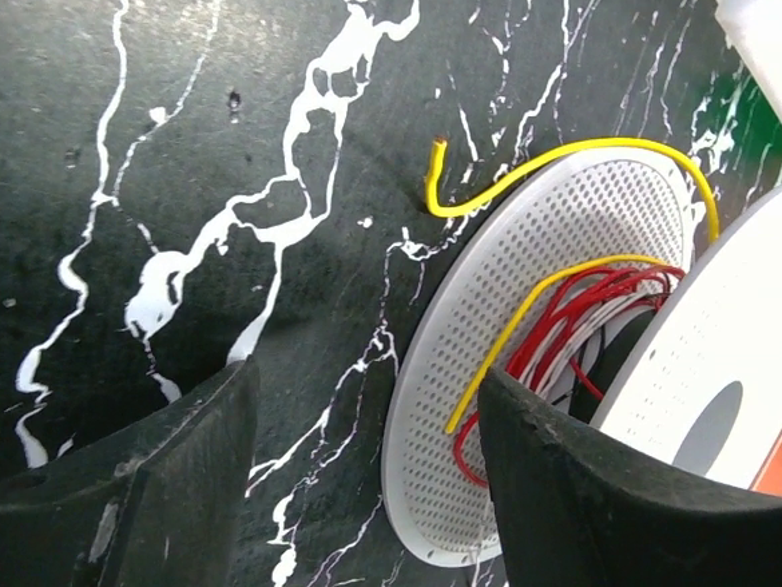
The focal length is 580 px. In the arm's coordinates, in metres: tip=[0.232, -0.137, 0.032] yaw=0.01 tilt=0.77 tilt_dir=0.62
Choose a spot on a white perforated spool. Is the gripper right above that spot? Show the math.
White perforated spool: at (602, 205)
Spot straight below the gripper: (321, 342)
Error right in the picture ≈ 0.128 m
Error up in the picture ≈ 0.017 m
Picture right, in the arm's axes = (cos(yaw), sin(yaw)) = (cos(0.01), sin(0.01)) = (1.000, 0.010)
Picture up, in the arm's axes = (-sin(yaw), cos(yaw)) = (-0.010, 1.000)
Move = error right × picture right + error up × picture up = 0.128 × (1.000, 0.010) + 0.017 × (-0.010, 1.000) = (0.128, 0.018) m
New position = tip + move = (0.232, -0.137) + (0.128, 0.018) = (0.360, -0.119) m
Distance to move = √(0.128² + 0.018²) = 0.129 m
Lined up (within 0.02 m)? 0.129 ≥ 0.02, so no
